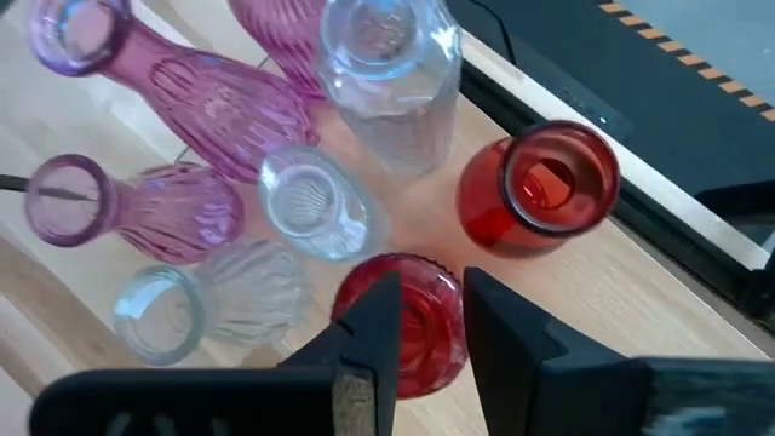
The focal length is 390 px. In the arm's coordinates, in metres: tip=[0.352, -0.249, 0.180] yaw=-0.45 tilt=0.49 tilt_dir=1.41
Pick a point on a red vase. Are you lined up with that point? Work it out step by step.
Red vase: pixel (539, 179)
Spot straight below the gripper: (435, 282)
Gap right in the image ≈ 0.039 m
Gap up in the image ≈ 0.037 m
Image right, in the arm's axes = (cos(yaw), sin(yaw)) = (cos(-0.45), sin(-0.45)) = (0.900, -0.435)
Image up, in the arm's axes = (-sin(yaw), cos(yaw)) = (0.435, 0.900)
Move = gap right * image right + gap up * image up = 0.039 * (0.900, -0.435) + 0.037 * (0.435, 0.900) = (0.051, 0.016) m
New position = tip + move = (0.352, -0.249) + (0.051, 0.016) = (0.403, -0.233) m
Distance to move = sqrt(0.051^2 + 0.016^2) = 0.053 m
Lined up (within 0.02 m)? 0.053 >= 0.02, so no
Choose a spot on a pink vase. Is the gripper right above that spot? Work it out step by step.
Pink vase: pixel (173, 210)
Spot straight below the gripper: (435, 282)
Gap right in the image ≈ -0.134 m
Gap up in the image ≈ 0.032 m
Image right, in the arm's axes = (cos(yaw), sin(yaw)) = (cos(-0.45), sin(-0.45)) = (0.900, -0.435)
Image up, in the arm's axes = (-sin(yaw), cos(yaw)) = (0.435, 0.900)
Move = gap right * image right + gap up * image up = -0.134 * (0.900, -0.435) + 0.032 * (0.435, 0.900) = (-0.107, 0.087) m
New position = tip + move = (0.352, -0.249) + (-0.107, 0.087) = (0.245, -0.162) m
Distance to move = sqrt((-0.107)^2 + 0.087^2) = 0.138 m
Lined up (within 0.02 m)? 0.138 >= 0.02, so no
